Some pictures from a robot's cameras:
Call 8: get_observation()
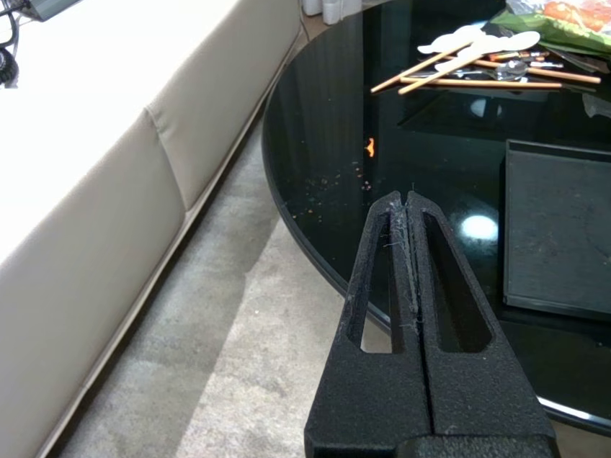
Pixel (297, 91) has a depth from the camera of 73.9cm.
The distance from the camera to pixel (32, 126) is 78.6cm.
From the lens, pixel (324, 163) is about 61.0cm away.
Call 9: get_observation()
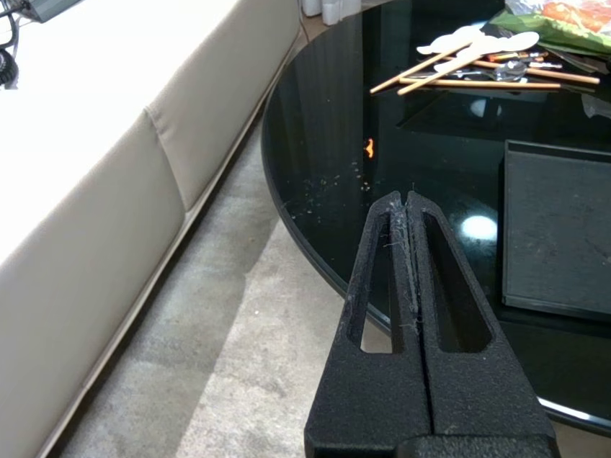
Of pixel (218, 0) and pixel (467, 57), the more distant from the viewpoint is pixel (218, 0).
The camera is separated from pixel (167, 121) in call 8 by 88.5cm.
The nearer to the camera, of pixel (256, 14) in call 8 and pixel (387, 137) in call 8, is pixel (387, 137) in call 8.
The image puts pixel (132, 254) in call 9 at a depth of 85.8cm.
